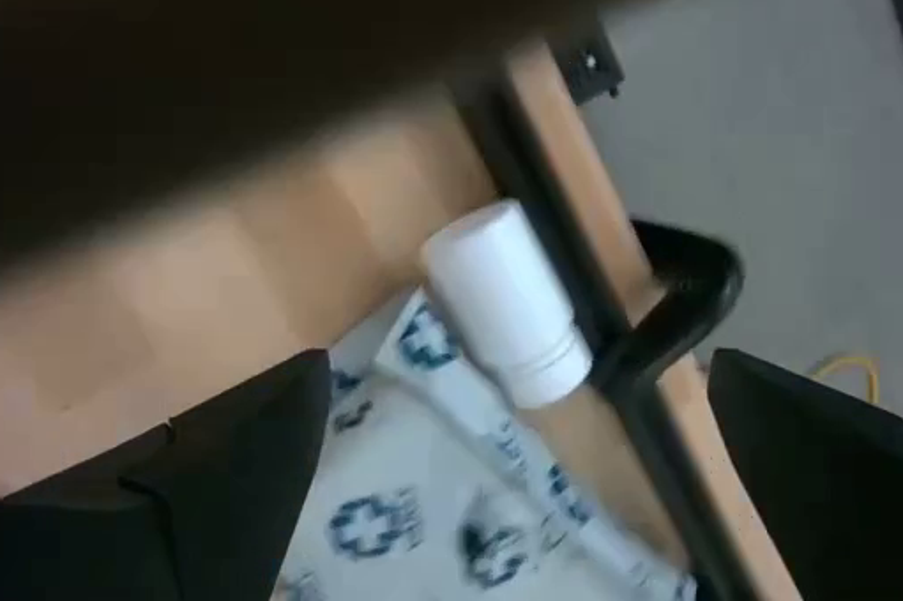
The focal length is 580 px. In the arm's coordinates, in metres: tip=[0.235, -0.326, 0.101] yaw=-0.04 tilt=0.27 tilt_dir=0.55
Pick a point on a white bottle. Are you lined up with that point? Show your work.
White bottle: at (502, 301)
Where the gripper would land: (463, 297)
Offset right in the image ≈ 0.012 m
Offset up in the image ≈ -0.001 m
Image right, in the arm's axes = (cos(yaw), sin(yaw)) = (cos(-0.04), sin(-0.04)) = (0.999, -0.040)
Image up, in the arm's axes = (-sin(yaw), cos(yaw)) = (0.040, 0.999)
Move = offset right × image right + offset up × image up = 0.012 × (0.999, -0.040) + (-0.001) × (0.040, 0.999) = (0.012, -0.001) m
New position = tip + move = (0.235, -0.326) + (0.012, -0.001) = (0.247, -0.327) m
Distance to move = √(0.012² + (-0.001)²) = 0.012 m
Lined up (within 0.02 m)? 0.012 < 0.02, so yes
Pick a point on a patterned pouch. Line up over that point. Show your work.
Patterned pouch: at (447, 494)
Where the gripper would land: (463, 297)
Offset right in the image ≈ -0.007 m
Offset up in the image ≈ -0.062 m
Image right, in the arm's axes = (cos(yaw), sin(yaw)) = (cos(-0.04), sin(-0.04)) = (0.999, -0.040)
Image up, in the arm's axes = (-sin(yaw), cos(yaw)) = (0.040, 0.999)
Move = offset right × image right + offset up × image up = -0.007 × (0.999, -0.040) + (-0.062) × (0.040, 0.999) = (-0.009, -0.062) m
New position = tip + move = (0.235, -0.326) + (-0.009, -0.062) = (0.226, -0.388) m
Distance to move = √((-0.009)² + (-0.062)²) = 0.063 m
Lined up already (within 0.02 m)? 0.063 ≥ 0.02, so no
